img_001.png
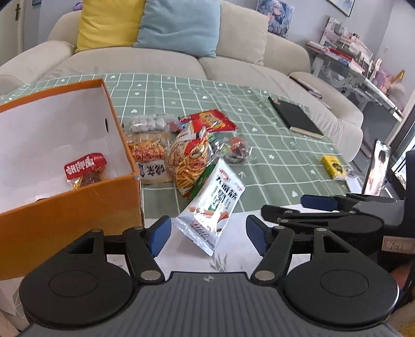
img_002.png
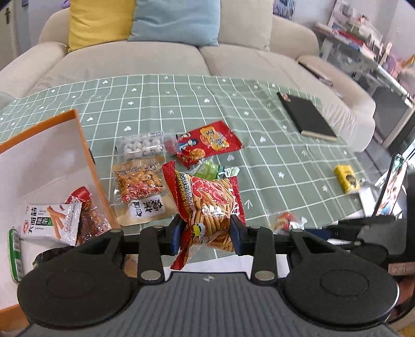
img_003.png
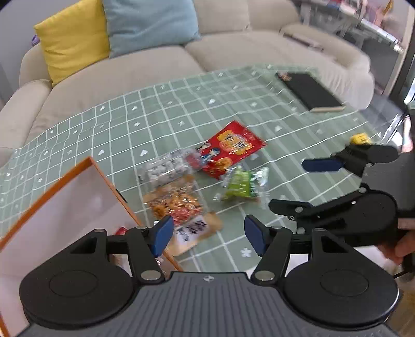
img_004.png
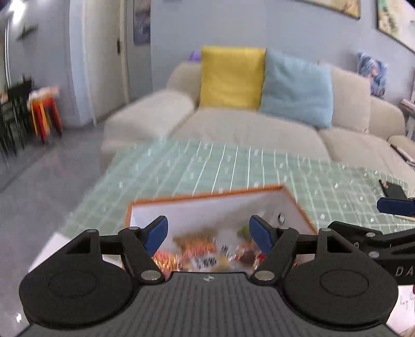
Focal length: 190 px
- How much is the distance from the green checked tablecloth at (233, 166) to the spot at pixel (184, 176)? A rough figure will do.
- About 164 mm.
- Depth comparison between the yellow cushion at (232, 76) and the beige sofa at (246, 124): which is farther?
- The yellow cushion.
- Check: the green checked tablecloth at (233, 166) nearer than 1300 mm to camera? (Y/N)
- Y.
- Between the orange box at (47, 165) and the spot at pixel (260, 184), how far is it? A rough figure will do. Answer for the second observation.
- About 359 mm.
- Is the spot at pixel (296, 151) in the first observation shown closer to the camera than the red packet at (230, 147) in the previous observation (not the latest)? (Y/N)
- N.
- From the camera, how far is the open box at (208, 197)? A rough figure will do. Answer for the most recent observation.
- About 339 mm.
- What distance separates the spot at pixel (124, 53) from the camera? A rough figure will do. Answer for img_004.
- About 2230 mm.
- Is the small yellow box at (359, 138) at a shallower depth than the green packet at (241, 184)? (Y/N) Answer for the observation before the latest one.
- N.
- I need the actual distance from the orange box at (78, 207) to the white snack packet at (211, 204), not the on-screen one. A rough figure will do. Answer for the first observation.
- About 158 mm.
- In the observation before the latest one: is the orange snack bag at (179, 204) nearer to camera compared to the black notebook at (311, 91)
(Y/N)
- Y.
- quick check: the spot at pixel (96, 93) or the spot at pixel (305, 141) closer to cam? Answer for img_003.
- The spot at pixel (305, 141).
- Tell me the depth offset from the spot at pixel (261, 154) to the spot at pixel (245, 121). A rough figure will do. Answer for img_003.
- About 56 mm.
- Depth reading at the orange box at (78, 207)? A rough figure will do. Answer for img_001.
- About 118 mm.
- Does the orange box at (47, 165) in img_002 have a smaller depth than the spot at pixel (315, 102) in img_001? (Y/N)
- Y.
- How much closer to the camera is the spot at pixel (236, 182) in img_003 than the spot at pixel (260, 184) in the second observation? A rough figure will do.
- 62 mm.
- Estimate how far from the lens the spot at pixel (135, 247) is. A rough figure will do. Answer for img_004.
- About 77 mm.
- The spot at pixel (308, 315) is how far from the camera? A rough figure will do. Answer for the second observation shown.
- About 38 mm.
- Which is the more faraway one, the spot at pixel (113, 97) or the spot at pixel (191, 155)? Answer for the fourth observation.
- The spot at pixel (113, 97).
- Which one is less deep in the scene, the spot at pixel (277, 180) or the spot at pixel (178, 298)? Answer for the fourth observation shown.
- The spot at pixel (178, 298).
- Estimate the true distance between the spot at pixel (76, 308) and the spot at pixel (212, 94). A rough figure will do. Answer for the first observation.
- About 597 mm.
